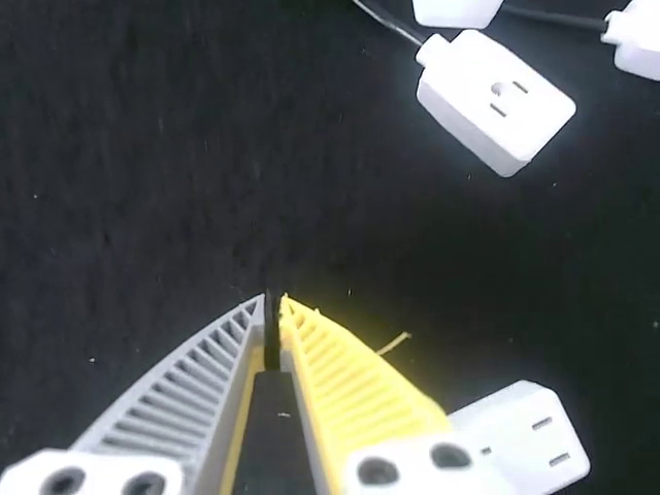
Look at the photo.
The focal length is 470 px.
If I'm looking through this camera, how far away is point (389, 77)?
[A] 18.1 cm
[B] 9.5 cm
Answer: [A] 18.1 cm
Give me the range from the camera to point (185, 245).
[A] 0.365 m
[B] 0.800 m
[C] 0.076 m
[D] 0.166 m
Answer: [D] 0.166 m
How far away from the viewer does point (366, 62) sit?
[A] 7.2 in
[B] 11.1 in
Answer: [A] 7.2 in
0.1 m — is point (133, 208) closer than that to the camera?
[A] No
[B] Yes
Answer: [A] No
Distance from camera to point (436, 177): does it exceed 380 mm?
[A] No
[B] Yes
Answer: [A] No
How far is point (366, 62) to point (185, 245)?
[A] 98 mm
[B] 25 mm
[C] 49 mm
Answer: [A] 98 mm
